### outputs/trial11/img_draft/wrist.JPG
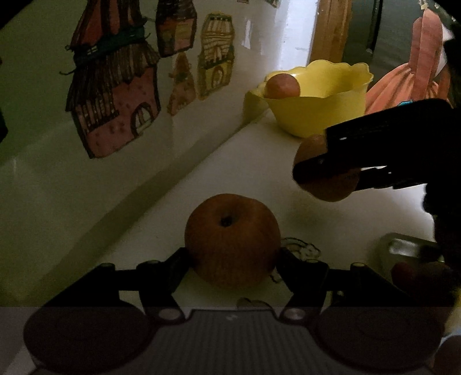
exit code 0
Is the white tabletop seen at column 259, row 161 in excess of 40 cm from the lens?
No
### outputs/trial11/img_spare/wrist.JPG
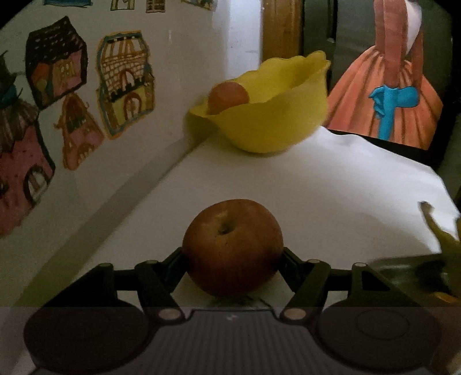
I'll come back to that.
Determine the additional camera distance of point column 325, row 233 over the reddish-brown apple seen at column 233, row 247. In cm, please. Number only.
8.1
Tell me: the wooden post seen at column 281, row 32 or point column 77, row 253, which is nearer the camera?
point column 77, row 253
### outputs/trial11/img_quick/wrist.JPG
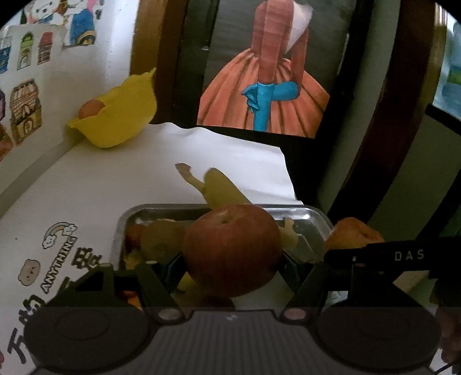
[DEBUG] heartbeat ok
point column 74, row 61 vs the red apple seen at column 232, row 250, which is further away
point column 74, row 61
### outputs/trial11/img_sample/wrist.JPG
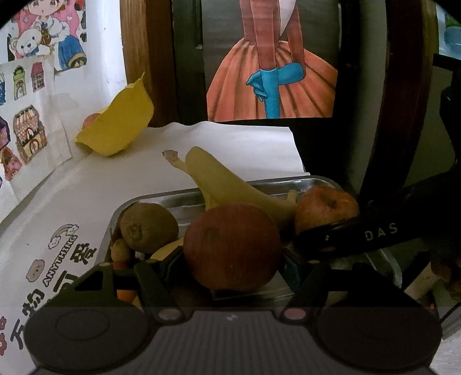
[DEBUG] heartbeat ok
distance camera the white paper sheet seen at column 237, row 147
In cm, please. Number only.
41.7
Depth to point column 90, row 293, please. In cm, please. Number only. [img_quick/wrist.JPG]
6.3
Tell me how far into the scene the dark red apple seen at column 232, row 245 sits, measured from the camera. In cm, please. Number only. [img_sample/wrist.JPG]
11.7
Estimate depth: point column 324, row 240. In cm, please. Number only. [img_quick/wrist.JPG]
29.1
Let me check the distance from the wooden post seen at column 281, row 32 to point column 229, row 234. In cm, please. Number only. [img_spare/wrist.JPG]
43.3
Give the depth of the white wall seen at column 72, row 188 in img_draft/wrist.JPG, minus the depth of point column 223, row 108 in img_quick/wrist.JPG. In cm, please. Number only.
-68.6
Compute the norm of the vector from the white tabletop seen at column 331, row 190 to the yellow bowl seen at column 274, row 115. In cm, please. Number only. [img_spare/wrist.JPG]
11.8
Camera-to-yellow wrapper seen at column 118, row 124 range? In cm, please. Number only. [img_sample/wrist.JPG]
35.1
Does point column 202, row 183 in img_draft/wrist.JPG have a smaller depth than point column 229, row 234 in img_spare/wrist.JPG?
No
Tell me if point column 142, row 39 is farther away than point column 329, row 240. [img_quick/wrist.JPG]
Yes
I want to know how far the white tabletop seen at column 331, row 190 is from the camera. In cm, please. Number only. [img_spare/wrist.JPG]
25.2
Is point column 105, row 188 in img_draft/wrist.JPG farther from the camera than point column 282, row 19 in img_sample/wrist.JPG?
No
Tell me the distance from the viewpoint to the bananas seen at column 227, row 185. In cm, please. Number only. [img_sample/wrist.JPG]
20.3
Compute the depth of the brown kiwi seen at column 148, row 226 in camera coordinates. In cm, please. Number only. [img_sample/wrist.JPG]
17.9
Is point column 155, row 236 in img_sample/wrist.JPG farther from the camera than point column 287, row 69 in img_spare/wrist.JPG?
No
